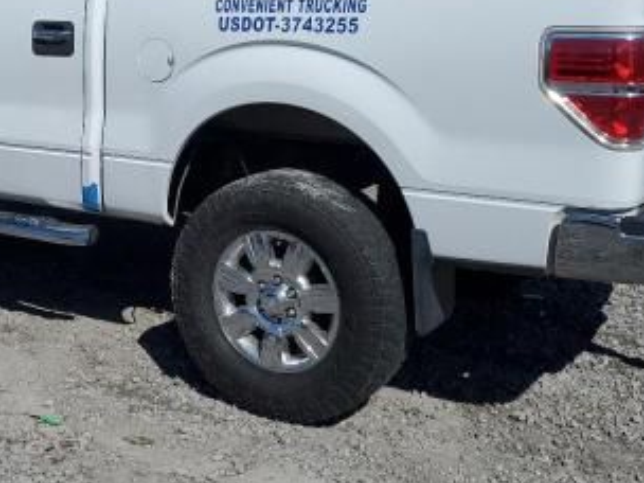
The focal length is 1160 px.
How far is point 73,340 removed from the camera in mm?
5302

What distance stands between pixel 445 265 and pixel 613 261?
0.61m

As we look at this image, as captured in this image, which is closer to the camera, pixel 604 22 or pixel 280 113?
pixel 604 22

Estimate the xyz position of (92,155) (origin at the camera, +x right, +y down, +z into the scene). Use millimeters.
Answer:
(-952, -353, 4726)

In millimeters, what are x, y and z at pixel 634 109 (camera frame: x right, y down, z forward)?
(971, -417, 3711)

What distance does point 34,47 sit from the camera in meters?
4.74

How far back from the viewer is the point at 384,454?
426cm

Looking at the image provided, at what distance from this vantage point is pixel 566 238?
3835 millimetres

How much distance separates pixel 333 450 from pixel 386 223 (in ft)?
2.88

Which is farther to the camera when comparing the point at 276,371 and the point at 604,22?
the point at 276,371

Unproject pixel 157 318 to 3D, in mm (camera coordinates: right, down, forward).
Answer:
(-793, 374, 5585)

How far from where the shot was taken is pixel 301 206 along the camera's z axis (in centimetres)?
420

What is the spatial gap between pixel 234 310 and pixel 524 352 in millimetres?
1507

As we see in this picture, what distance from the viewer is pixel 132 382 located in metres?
4.82

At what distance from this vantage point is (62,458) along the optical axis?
13.5ft

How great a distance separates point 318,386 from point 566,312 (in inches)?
77.4

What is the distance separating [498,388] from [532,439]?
0.50 metres

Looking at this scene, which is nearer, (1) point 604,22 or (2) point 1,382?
(1) point 604,22

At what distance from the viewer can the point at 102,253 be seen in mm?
6683

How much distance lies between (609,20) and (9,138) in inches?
102

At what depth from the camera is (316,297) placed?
4299 millimetres
